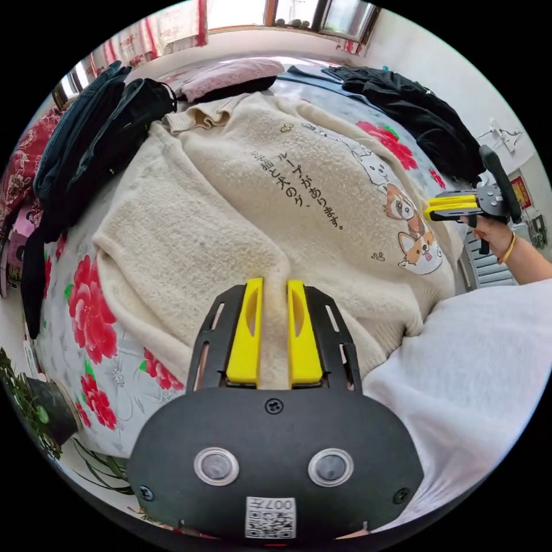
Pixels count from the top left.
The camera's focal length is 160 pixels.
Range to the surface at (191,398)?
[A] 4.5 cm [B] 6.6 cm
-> [A] 4.5 cm
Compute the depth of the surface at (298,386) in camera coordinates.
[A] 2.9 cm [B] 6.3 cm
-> [B] 6.3 cm
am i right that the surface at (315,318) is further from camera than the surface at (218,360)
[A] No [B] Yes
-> [B] Yes
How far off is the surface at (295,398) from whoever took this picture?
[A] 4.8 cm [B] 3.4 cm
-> [A] 4.8 cm
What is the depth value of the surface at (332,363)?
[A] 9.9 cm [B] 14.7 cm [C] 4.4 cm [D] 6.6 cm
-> [D] 6.6 cm
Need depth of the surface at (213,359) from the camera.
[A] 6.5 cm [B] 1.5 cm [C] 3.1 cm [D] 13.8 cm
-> [A] 6.5 cm
